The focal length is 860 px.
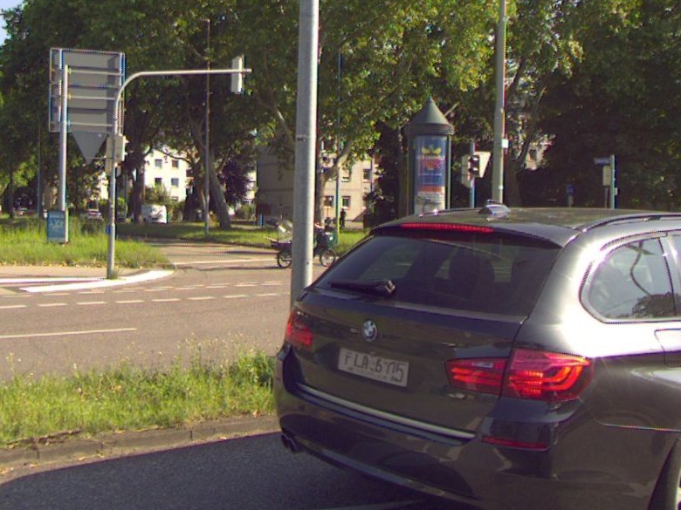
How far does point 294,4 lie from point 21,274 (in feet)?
39.9

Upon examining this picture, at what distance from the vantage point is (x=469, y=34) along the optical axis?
121 feet

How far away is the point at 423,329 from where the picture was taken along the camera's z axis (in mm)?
3654

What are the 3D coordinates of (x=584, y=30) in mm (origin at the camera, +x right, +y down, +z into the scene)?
(13025, -11944, 50238)

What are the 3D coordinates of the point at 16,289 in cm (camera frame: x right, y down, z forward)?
(-563, 60, 1432)

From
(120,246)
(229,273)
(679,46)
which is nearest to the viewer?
(229,273)

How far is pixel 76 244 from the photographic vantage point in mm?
22067

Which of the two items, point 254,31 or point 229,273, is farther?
point 254,31

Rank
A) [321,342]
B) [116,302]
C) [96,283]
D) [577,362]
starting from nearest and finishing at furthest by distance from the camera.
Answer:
1. [577,362]
2. [321,342]
3. [116,302]
4. [96,283]

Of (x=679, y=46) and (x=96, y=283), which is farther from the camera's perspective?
(x=679, y=46)

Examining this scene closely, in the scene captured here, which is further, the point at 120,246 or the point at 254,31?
the point at 254,31

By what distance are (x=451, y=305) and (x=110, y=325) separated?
690cm

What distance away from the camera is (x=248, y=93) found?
39.3 meters

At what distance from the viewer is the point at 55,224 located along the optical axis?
23.5 meters

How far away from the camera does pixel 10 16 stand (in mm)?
53880

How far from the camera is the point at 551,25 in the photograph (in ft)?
159

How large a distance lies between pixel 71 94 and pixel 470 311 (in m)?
22.6

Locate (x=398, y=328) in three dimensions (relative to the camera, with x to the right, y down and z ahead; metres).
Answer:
(0.22, 0.29, 3.74)

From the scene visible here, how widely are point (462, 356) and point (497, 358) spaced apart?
128mm

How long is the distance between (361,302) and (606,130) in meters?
49.5

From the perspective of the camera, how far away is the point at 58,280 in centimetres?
1633

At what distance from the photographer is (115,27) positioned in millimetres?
32563

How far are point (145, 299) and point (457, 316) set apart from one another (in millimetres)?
10148
